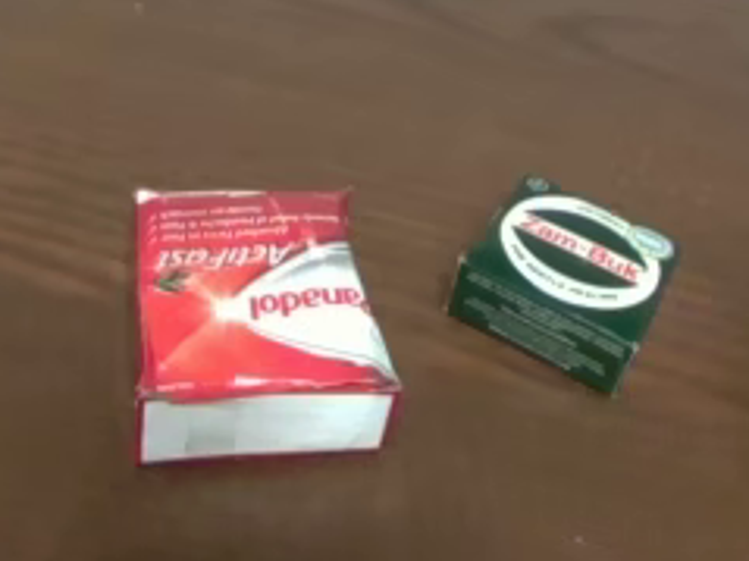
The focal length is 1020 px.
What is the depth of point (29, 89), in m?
0.40
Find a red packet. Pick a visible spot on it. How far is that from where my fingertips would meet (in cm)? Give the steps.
Where the fingertips would meet: pixel (407, 541), depth ≈ 9.5 cm
Red packet: pixel (267, 380), depth ≈ 26.7 cm
Ahead = object depth - fingertip depth = 26.7 - 9.5 = 17.2 cm
Right of the fingertips ≈ -3.8 cm
Down from the fingertips ≈ 1.9 cm
Total distance = √(ahead² + right² + down²) = √(17.2² + (-3.8)² + 1.9²) = 17.7 cm
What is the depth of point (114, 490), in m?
0.27
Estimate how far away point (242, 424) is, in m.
0.27
